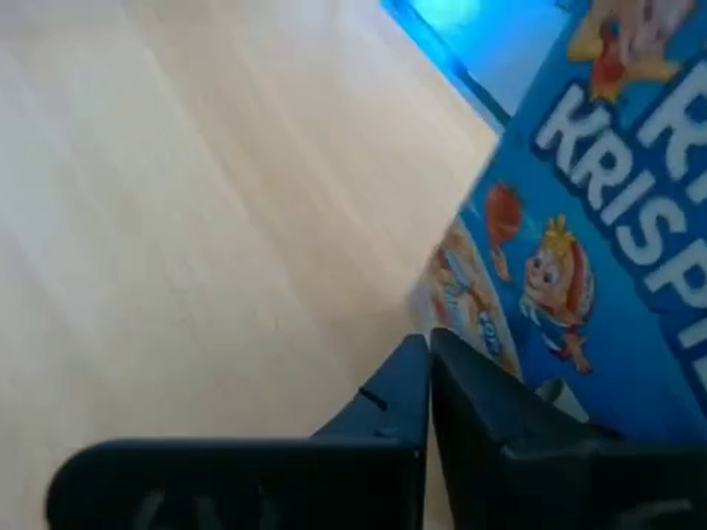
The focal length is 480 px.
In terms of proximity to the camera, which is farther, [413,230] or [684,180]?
[413,230]

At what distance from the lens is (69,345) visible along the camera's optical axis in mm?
118

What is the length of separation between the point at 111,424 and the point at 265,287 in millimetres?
49

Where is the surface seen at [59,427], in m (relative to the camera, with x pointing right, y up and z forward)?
(-0.064, -0.036, 0.108)

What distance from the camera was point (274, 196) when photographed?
0.152 metres

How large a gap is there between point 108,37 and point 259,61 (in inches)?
2.08

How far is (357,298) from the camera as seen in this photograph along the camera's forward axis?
13.9cm

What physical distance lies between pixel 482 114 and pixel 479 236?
0.366 ft

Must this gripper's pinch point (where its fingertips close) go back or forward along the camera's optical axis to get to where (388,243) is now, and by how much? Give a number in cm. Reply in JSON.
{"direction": "forward", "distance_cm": 4.3}

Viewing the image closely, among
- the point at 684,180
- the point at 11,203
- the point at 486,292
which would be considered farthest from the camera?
the point at 11,203

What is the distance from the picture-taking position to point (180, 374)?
119 mm

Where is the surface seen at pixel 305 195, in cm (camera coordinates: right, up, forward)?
(-1.5, 2.3, 15.5)

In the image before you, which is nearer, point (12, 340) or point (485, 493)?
point (485, 493)

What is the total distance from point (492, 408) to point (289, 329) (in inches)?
2.92

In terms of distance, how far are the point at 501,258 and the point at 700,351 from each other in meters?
0.042

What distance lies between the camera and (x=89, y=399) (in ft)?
0.368

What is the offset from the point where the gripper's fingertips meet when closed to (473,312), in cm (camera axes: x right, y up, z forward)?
(1.0, 0.8, 0.0)

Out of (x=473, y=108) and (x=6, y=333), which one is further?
(x=473, y=108)

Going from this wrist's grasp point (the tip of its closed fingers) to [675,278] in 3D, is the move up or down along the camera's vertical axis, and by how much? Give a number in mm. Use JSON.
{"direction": "up", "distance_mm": 17}

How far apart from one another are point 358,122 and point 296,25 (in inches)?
2.30

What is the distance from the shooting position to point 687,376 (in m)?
0.062

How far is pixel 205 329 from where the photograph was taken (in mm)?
126

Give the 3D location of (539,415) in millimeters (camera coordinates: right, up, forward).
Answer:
(26, -21, 64)

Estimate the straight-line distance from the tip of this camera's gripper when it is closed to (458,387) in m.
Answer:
0.033

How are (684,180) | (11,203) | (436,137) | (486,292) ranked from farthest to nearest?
(436,137), (11,203), (486,292), (684,180)

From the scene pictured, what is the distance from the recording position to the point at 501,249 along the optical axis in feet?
0.316

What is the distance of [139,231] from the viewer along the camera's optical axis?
0.450 feet
